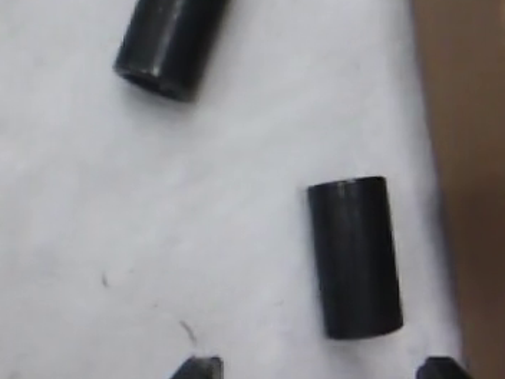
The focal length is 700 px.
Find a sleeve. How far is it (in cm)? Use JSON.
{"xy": [356, 257], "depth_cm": 14.9}
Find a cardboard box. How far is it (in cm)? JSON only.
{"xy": [487, 197], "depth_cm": 14.1}
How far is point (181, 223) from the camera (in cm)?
15.6
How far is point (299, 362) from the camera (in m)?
0.16
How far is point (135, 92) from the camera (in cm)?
15.5
